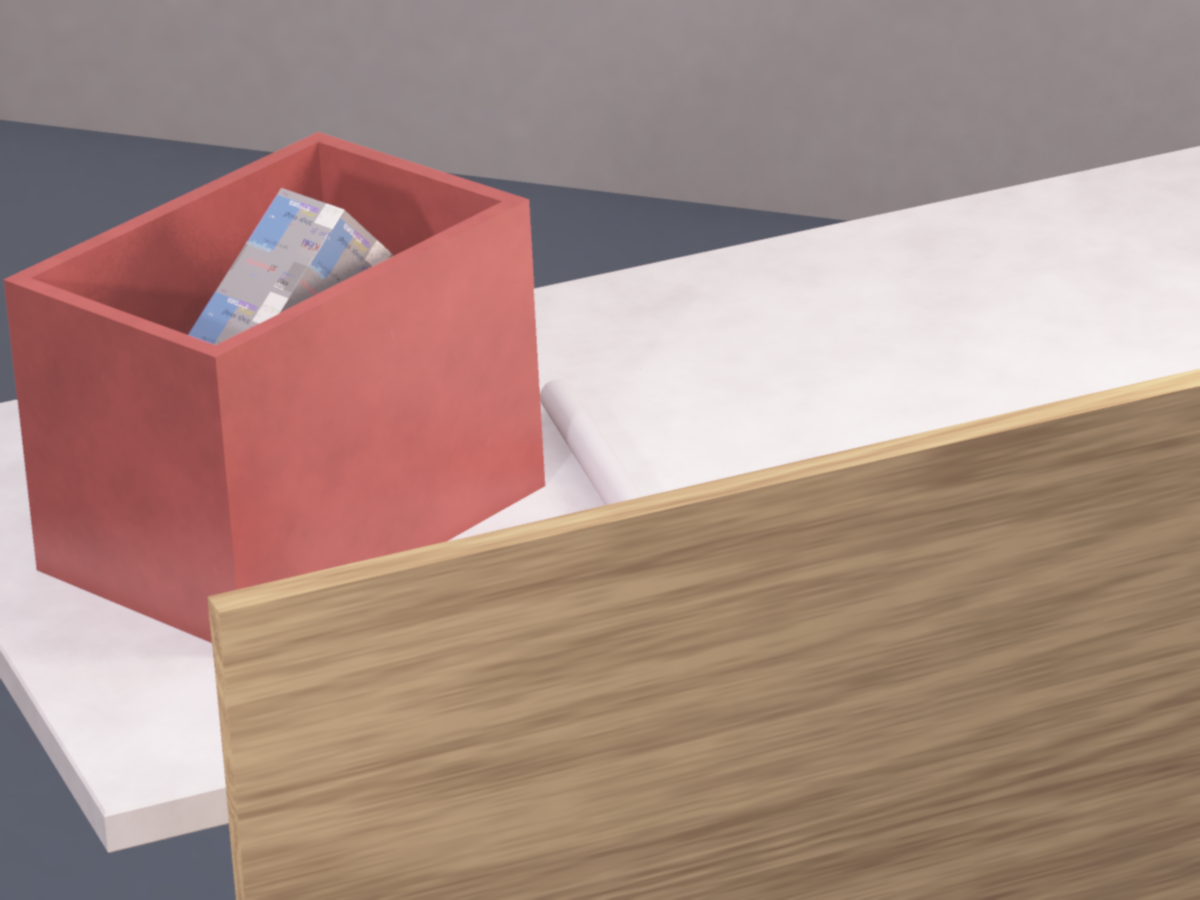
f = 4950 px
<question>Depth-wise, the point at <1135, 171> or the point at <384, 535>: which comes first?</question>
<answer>The point at <384, 535></answer>
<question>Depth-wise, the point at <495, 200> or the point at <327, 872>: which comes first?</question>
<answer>The point at <327, 872></answer>
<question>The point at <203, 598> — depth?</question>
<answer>327 cm</answer>
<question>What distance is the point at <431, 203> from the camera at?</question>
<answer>341 cm</answer>
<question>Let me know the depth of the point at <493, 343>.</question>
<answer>338 cm</answer>
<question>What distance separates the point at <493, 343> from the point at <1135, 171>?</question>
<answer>73 cm</answer>
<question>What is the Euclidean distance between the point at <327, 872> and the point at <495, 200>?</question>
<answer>74 cm</answer>
